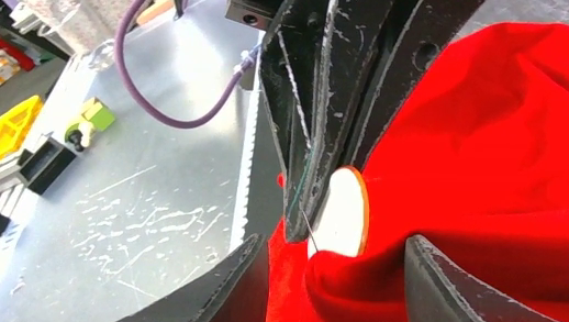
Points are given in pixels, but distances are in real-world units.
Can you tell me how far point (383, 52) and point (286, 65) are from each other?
49 millimetres

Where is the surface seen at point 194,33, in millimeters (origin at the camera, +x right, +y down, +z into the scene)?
(-125, -181, 710)

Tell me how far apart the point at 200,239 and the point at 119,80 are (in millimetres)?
420

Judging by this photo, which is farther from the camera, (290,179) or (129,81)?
(129,81)

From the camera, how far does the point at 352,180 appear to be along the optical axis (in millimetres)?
152

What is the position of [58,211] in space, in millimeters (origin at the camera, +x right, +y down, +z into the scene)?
(-266, 61, 596)

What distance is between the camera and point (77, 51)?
0.873m

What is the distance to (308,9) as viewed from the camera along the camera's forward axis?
6.80 inches

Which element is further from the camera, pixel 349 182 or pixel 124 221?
pixel 124 221

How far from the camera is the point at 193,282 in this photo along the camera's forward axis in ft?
0.335

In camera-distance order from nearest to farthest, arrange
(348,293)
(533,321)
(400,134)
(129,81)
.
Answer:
(533,321), (348,293), (400,134), (129,81)

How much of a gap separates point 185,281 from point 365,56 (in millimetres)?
297

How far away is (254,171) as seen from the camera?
0.435 m

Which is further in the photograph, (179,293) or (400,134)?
(400,134)

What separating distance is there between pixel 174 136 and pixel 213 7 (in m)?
0.270

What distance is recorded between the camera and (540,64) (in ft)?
1.031

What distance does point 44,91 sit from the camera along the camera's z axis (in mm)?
3521

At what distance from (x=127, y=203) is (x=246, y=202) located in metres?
0.168

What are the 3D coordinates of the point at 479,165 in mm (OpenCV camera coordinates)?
(126, 3, 295)

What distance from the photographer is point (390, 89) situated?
15.7 centimetres

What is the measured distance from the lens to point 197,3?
2.560ft

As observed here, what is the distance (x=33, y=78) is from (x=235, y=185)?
4.009m

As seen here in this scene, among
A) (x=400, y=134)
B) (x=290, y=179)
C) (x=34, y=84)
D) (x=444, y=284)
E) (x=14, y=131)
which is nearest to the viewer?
(x=444, y=284)
